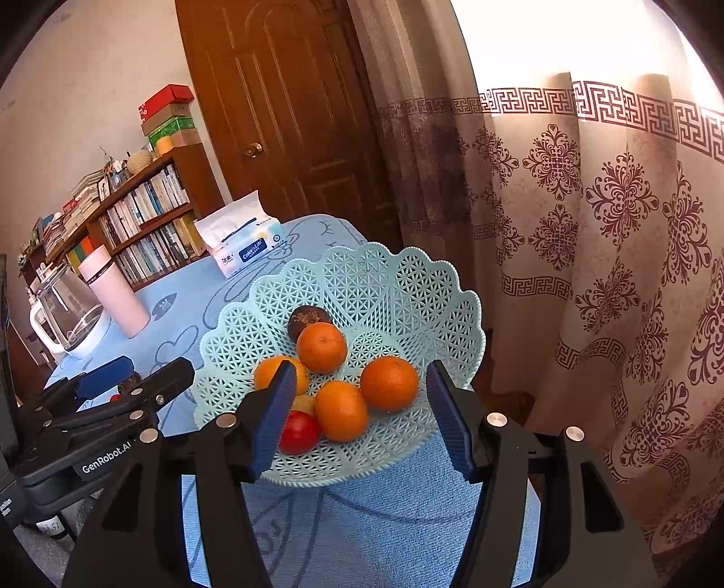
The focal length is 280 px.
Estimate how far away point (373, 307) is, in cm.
25.6
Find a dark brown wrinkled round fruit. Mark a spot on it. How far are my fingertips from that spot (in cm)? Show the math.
Where the fingertips would meet: at (361, 373), depth ≈ 12.9 cm
Dark brown wrinkled round fruit: at (305, 315), depth ≈ 24.2 cm
Ahead = object depth - fingertip depth = 24.2 - 12.9 = 11.3 cm
Right of the fingertips ≈ -4.8 cm
Down from the fingertips ≈ -2.0 cm
Straight-line distance = sqrt(ahead^2 + right^2 + down^2) = sqrt(11.3^2 + (-4.8)^2 + (-2.0)^2) = 12.4 cm
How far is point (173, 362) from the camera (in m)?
0.130
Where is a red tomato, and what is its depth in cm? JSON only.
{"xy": [300, 435], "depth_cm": 14.5}
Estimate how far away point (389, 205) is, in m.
1.257
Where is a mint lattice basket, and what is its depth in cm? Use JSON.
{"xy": [403, 305], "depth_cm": 23.9}
